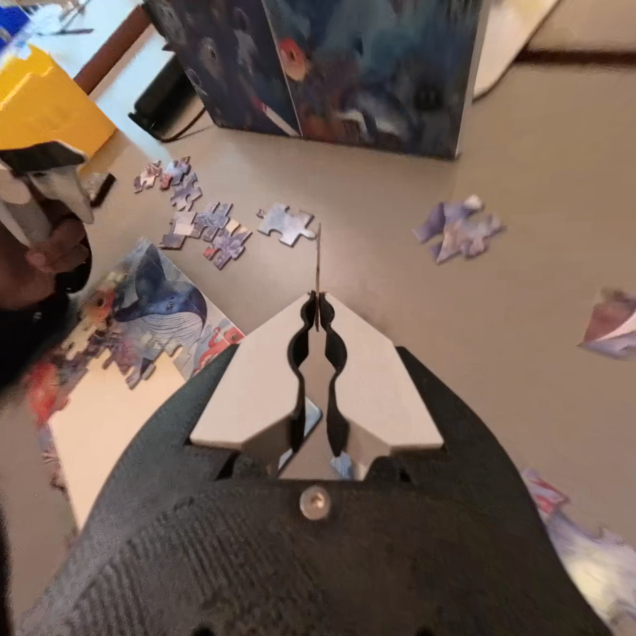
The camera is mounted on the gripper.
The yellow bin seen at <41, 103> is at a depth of 38.0 cm.
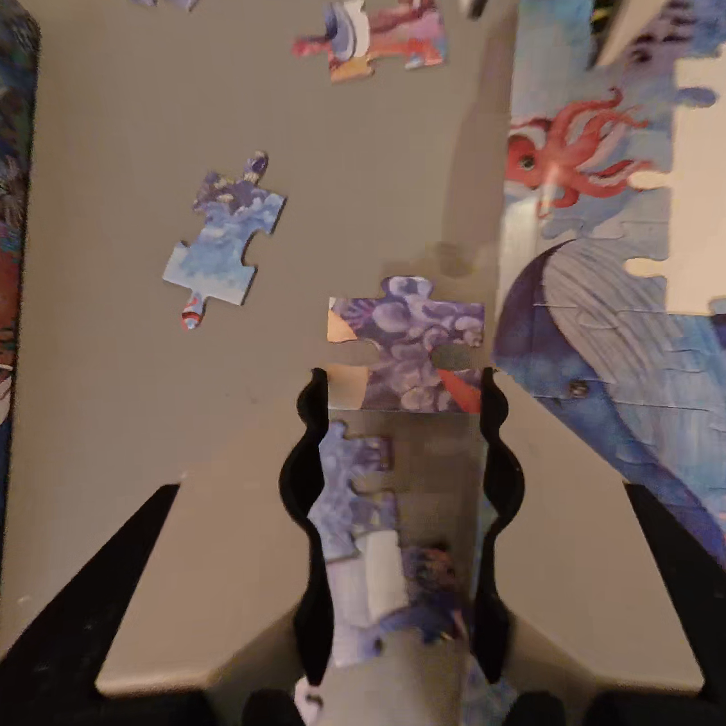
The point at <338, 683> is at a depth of 16.6 cm.
